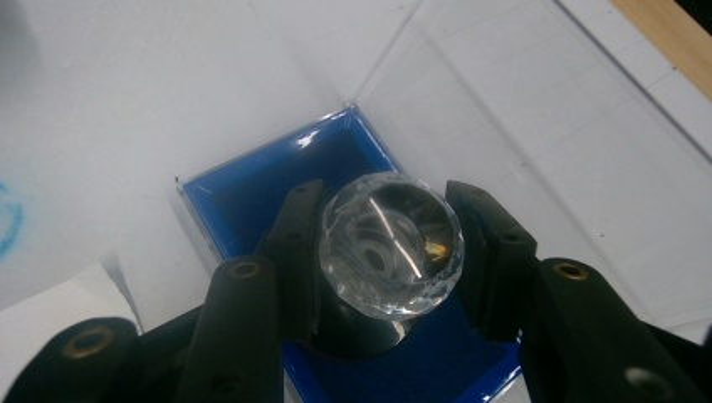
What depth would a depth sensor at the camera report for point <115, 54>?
It's 17.8 centimetres away.
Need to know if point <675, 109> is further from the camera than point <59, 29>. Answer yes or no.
Yes
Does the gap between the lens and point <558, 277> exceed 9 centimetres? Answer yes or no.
No
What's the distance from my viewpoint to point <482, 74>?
The depth is 21.5 centimetres.
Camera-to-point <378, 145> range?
Approximately 16.6 centimetres.
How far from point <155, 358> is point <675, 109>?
30.8 centimetres
